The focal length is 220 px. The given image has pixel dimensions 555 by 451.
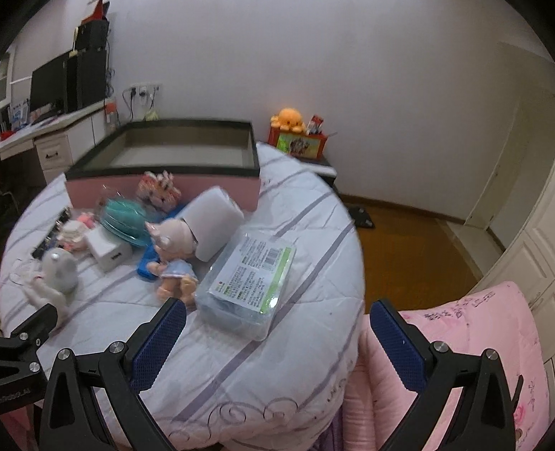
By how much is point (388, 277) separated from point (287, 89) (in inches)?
51.81

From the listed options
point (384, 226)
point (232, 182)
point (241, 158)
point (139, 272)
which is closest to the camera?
point (139, 272)

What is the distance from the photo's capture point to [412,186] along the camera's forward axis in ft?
5.74

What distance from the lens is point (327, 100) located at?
124.2 centimetres

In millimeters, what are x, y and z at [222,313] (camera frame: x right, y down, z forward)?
(-38, 60, 141)

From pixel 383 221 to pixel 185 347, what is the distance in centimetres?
183.6

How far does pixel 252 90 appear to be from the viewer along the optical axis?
115.9cm

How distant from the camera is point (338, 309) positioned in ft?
0.60

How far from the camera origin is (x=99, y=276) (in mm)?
156

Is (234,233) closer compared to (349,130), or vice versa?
(234,233)

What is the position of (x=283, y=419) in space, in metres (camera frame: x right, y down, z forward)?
(0.005, 0.140, 0.114)

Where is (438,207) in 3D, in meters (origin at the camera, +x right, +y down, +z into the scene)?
(1.763, -0.230, 1.950)

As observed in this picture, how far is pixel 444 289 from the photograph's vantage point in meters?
1.23

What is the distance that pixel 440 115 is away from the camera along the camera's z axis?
129.6cm

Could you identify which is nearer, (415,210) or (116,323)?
(116,323)

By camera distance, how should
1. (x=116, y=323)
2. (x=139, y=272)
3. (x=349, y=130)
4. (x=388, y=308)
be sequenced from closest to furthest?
(x=388, y=308) < (x=116, y=323) < (x=139, y=272) < (x=349, y=130)

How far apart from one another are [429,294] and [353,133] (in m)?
1.23

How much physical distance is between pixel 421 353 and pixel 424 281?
1.57 m

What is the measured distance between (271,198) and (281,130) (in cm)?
97.7

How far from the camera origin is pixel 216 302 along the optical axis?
14.2 centimetres

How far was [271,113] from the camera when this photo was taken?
1.27m

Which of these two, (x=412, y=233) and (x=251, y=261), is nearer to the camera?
(x=251, y=261)

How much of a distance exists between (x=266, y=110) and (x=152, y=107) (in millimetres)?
737
